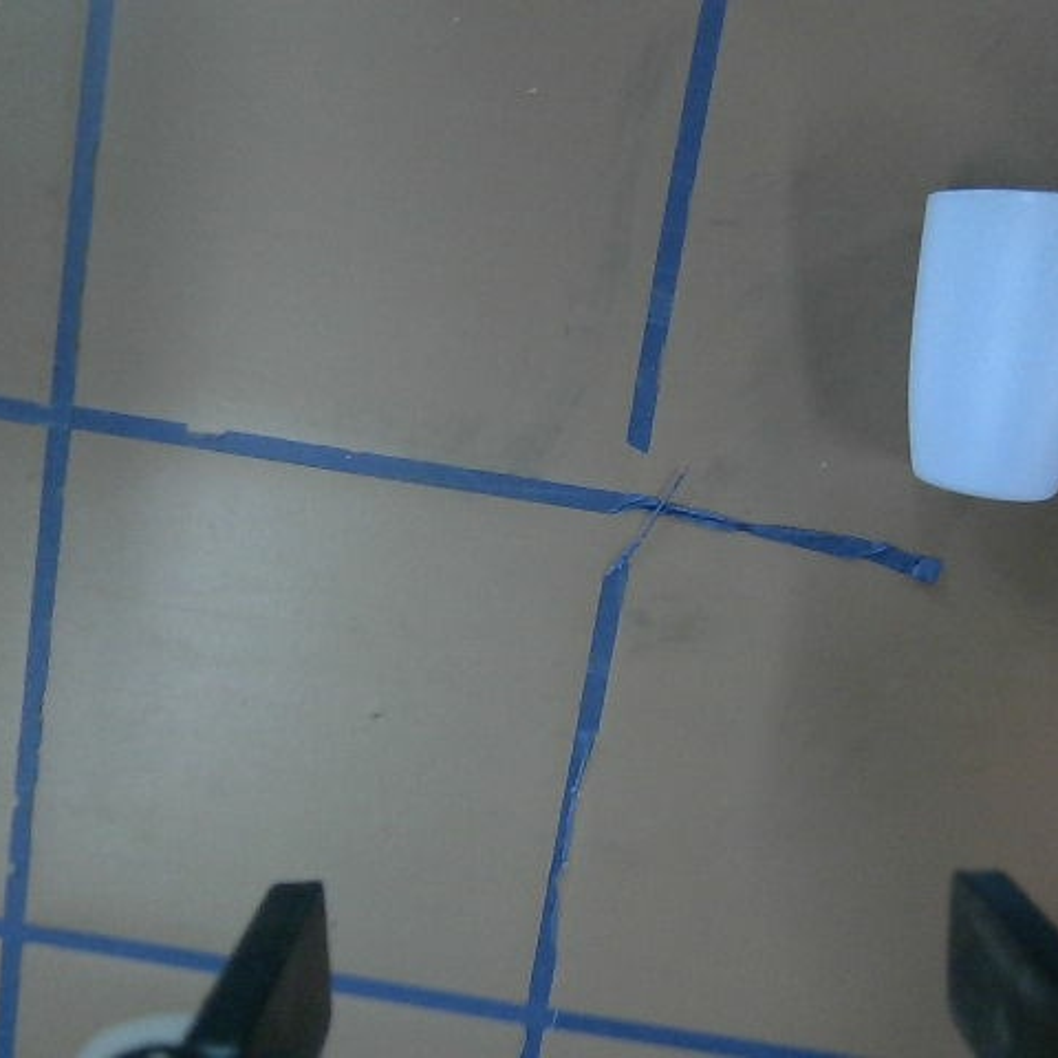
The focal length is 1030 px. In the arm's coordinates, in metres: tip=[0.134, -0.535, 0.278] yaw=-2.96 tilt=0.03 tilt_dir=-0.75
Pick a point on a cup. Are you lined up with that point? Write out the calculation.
Cup: pixel (1028, 274)
Where the gripper would land: (598, 605)
Offset right in the image: about 0.152 m
Offset up in the image: about 0.126 m
Image right, in the arm's axes = (cos(yaw), sin(yaw)) = (cos(-2.96), sin(-2.96)) = (-0.984, -0.181)
Image up, in the arm's axes = (-sin(yaw), cos(yaw)) = (0.181, -0.984)
Move = offset right * image right + offset up * image up = 0.152 * (-0.984, -0.181) + 0.126 * (0.181, -0.984) = (-0.127, -0.151) m
New position = tip + move = (0.134, -0.535) + (-0.127, -0.151) = (0.007, -0.686) m
Length of the move = sqrt((-0.127)^2 + (-0.151)^2) = 0.197 m
Lined up (within 0.02 m)? 0.197 >= 0.02, so no
